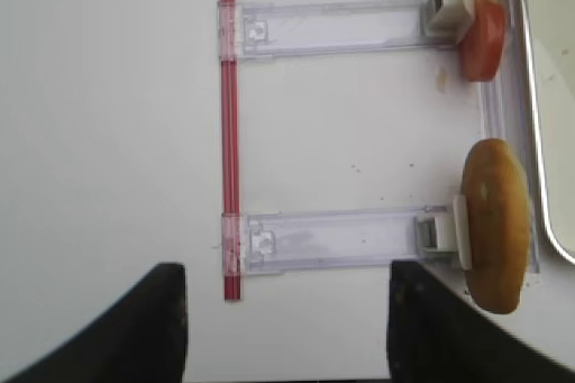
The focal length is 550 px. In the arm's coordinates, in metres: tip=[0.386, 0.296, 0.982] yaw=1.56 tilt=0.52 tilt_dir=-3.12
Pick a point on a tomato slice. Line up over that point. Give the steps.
Tomato slice: pixel (481, 45)
Spot straight below the gripper: (289, 272)
Offset right in the picture: about 0.107 m
Offset up in the picture: about 0.124 m
Picture right, in the arm's axes = (cos(yaw), sin(yaw)) = (cos(1.56), sin(1.56)) = (0.011, 1.000)
Picture up, in the arm's axes = (-sin(yaw), cos(yaw)) = (-1.000, 0.011)
Move = offset right * picture right + offset up * picture up = 0.107 * (0.011, 1.000) + 0.124 * (-1.000, 0.011) = (-0.123, 0.108) m
Target = tip + move = (0.386, 0.296) + (-0.123, 0.108) = (0.263, 0.404) m
Distance to move = sqrt((-0.123)^2 + 0.108^2) = 0.164 m
Already lined up (within 0.02 m)? 0.164 >= 0.02, so no
